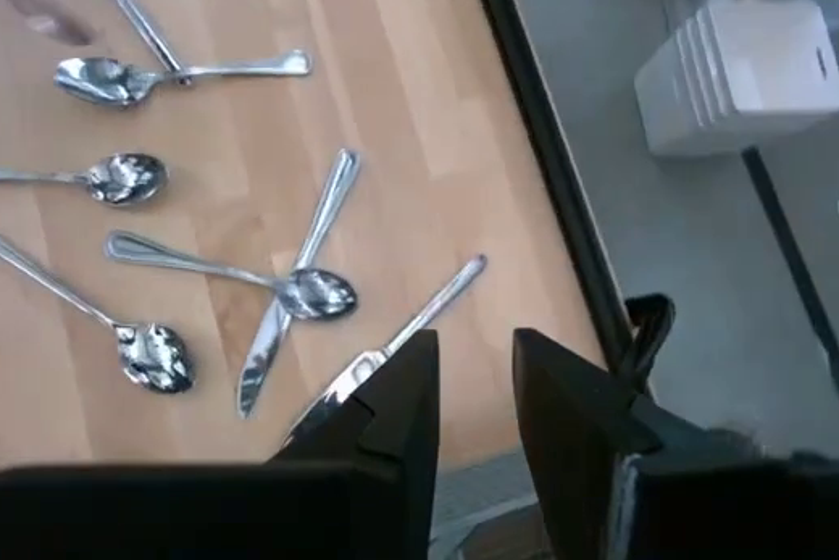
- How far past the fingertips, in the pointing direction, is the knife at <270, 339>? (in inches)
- Around 9.5 in to go.
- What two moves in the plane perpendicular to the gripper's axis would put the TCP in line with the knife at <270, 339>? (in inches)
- Shift 4.9 in to the left and 5.0 in down.
